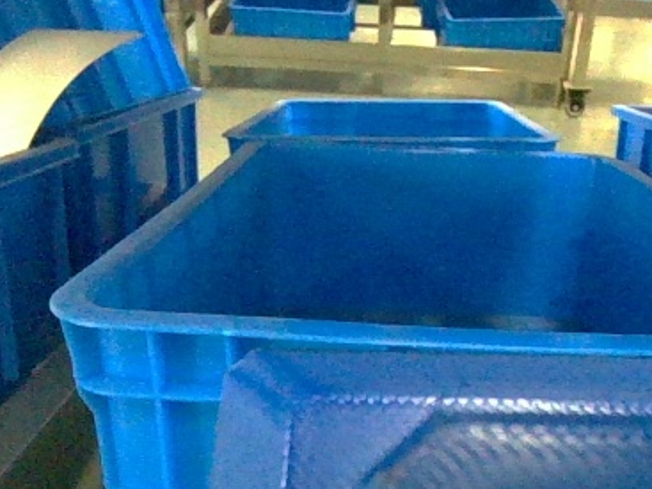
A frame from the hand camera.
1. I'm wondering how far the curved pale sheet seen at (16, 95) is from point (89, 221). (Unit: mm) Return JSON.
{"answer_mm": 131}
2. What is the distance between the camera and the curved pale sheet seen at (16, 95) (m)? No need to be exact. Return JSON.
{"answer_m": 0.59}
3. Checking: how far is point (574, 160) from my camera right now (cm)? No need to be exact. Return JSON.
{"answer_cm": 62}
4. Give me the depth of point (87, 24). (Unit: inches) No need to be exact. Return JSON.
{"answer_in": 30}
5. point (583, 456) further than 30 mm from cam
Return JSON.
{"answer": true}
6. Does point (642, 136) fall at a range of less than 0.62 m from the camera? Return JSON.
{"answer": false}
